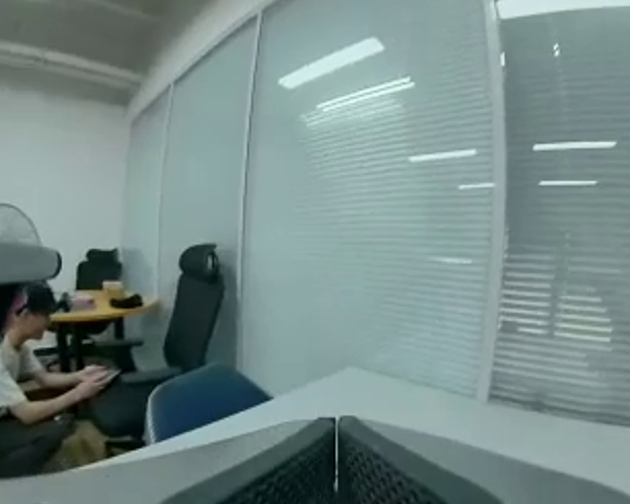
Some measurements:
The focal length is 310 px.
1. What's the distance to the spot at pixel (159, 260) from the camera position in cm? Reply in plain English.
The image puts the spot at pixel (159, 260) at a depth of 212cm.
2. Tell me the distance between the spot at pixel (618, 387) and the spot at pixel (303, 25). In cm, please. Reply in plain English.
Going straight from the spot at pixel (618, 387) to the spot at pixel (303, 25) covers 163cm.
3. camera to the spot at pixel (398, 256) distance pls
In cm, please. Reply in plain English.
Relative to the camera, the spot at pixel (398, 256) sits at a depth of 89cm.
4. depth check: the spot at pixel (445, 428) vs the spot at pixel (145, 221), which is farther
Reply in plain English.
When the spot at pixel (445, 428) and the spot at pixel (145, 221) are compared by camera distance, the farther is the spot at pixel (145, 221).
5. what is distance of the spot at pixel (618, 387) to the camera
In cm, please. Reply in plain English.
Along the camera's viewing axis, the spot at pixel (618, 387) is 48cm out.
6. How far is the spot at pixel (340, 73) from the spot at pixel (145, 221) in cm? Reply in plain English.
The Euclidean distance from the spot at pixel (340, 73) to the spot at pixel (145, 221) measures 198cm.
